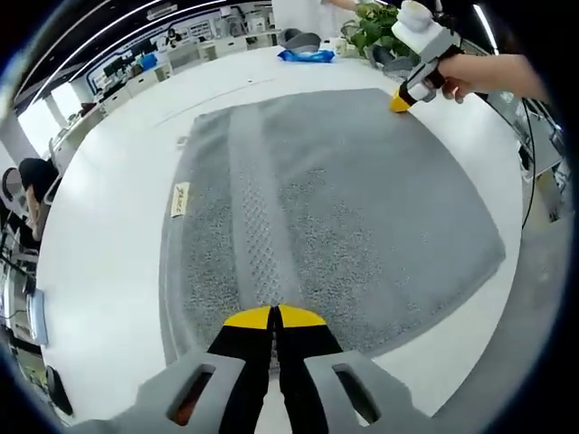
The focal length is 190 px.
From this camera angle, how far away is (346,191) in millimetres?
156

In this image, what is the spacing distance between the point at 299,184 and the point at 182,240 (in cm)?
11.5

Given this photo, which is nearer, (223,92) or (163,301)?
(163,301)

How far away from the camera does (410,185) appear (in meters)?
0.15

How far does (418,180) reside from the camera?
0.16 metres

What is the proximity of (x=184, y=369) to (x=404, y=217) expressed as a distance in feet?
0.58

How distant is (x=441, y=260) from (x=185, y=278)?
8.37 inches

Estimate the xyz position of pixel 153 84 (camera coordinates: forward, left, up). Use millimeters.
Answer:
(1480, 1566, 1644)

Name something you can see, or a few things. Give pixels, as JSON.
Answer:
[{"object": "white table", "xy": [109, 244]}]

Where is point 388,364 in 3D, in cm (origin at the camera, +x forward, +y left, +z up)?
(9.0, -7.5, -10.2)

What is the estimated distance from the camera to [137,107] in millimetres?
426

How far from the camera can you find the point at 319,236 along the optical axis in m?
0.14

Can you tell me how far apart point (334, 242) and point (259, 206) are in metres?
0.07

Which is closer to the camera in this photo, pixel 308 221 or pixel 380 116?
pixel 308 221

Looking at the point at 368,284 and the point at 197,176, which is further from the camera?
the point at 197,176

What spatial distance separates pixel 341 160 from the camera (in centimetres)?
17.5

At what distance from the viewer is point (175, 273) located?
0.14m

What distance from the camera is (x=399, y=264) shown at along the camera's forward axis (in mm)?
121
